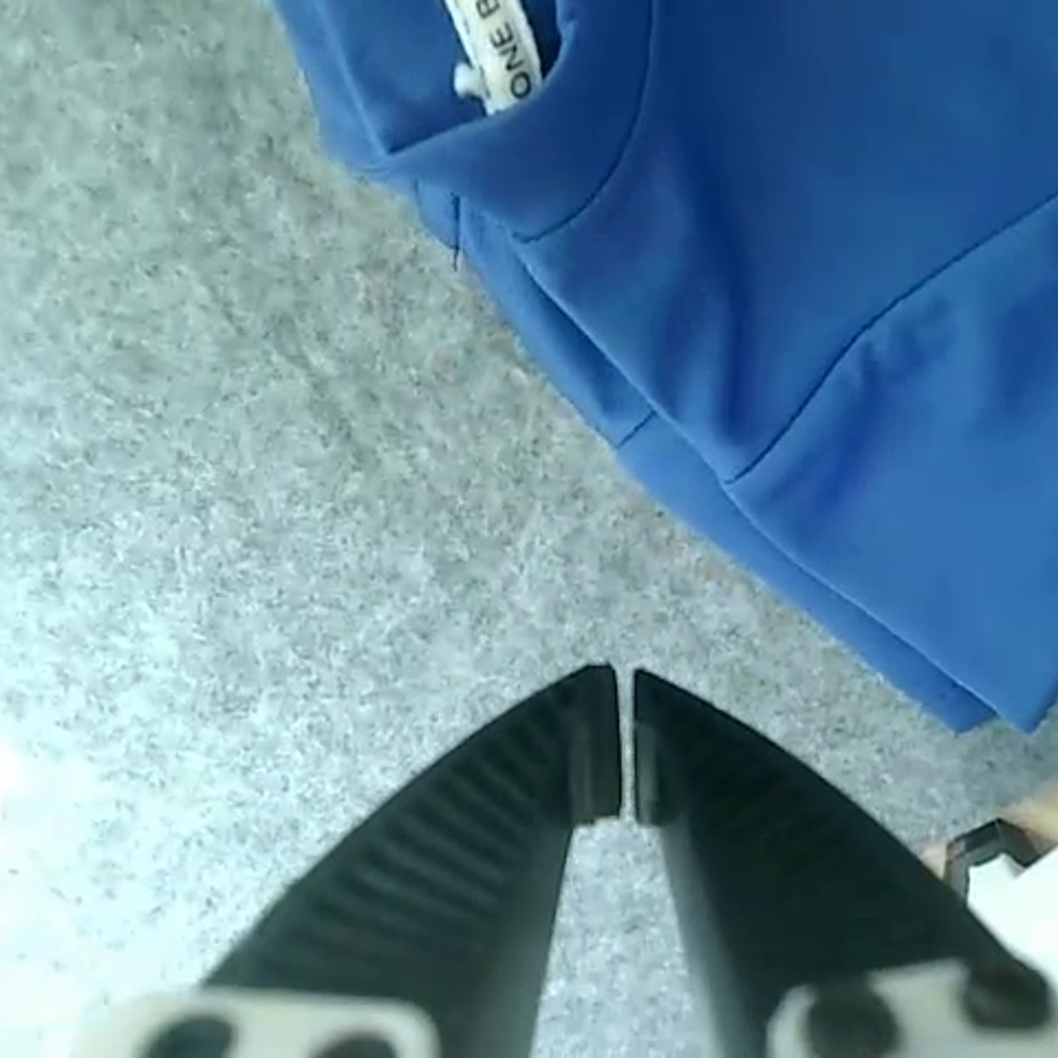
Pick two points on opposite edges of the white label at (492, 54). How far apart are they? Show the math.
True size ≈ 1.0 cm
Edge pixels: (467, 57), (537, 50)
Apparent size = sqrt((537 - 467)^2 + (57 - 50)^2) = 70 px
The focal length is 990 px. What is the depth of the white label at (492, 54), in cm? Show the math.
Depth = focal length * true size / apparent size = 990 * 1.0 / 70 = 14.1 cm
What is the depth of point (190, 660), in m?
0.228
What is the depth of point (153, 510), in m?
0.215
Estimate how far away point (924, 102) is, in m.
0.174
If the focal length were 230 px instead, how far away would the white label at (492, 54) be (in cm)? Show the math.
Depth = focal length * true size / apparent size = 230 * 1.0 / 70 = 3.3 cm
